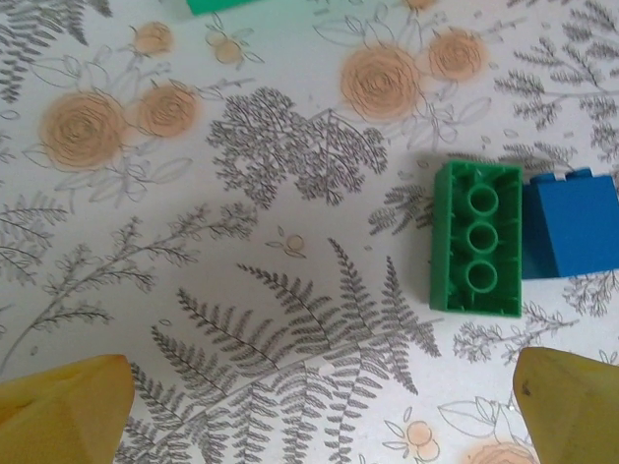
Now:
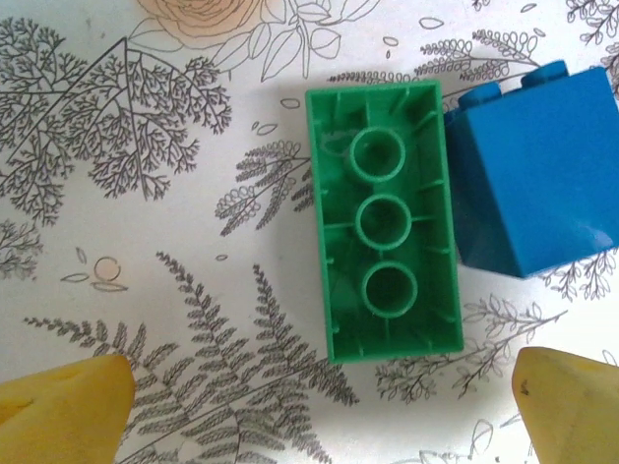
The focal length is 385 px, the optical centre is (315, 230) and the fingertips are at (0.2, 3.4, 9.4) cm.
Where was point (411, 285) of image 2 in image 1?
[494, 276]
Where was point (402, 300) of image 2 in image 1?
[487, 284]
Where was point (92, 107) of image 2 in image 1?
[303, 144]
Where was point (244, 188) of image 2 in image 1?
[388, 208]
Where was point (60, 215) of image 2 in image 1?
[272, 205]
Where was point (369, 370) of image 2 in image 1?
[450, 335]
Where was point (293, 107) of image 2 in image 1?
[424, 167]
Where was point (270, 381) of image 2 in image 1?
[386, 332]
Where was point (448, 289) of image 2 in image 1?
[514, 282]
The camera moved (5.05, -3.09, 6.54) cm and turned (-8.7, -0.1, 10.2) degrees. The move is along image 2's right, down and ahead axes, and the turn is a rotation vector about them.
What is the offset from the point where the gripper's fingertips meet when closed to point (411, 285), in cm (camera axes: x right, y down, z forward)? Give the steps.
Same point in image 1: (494, 276)
Lens distortion: small
Corrected for the turn = (494, 276) rotated by (8.7, 0.1, -10.2) degrees = (495, 185)
Shift in y = 185 - 285 = -100 px
Pixels from centre = 185 - 230 = -45 px
Depth = (focal length * move down - pixels from centre * move ahead) / shift = (385 * (-3.09) - (-45) * 6.54) / (-100) = (-1189.65 - (-294.3)) / (-100) = -895.35 / (-100) = 9.0 cm
Right of the camera = (x - centre x) * depth / focal length = (411 - 315) * 9.0 / 385 = 2.2 cm
Down from the camera = (y - centre y) * depth / focal length = (285 - 230) * 9.0 / 385 = 1.3 cm
Offset = (right, down, depth) - fingertips = (2.2, 1.3, 9.0) - (0.2, 3.4, 9.4) = (2.0, -2.1, -0.4) cm
Between the fingers? no
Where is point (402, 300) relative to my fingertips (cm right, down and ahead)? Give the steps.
Same point in image 1: (487, 284)
Lens distortion: small
Corrected for the turn = (487, 284) rotated by (8.7, 0.1, -10.2) degrees = (489, 194)
Shift in y = 194 - 300 = -106 px
Pixels from centre = 194 - 230 = -36 px
Depth = (focal length * move down - pixels from centre * move ahead) / shift = (385 * (-3.09) - (-36) * 6.54) / (-106) = (-1189.65 - (-235.44)) / (-106) = -954.21 / (-106) = 9.0 cm
Right of the camera = (x - centre x) * depth / focal length = (402 - 315) * 9.0 / 385 = 2.0 cm
Down from the camera = (y - centre y) * depth / focal length = (300 - 230) * 9.0 / 385 = 1.6 cm
Offset = (right, down, depth) - fingertips = (2.0, 1.6, 9.0) - (0.2, 3.4, 9.4) = (1.8, -1.8, -0.4) cm
Between the fingers? maybe
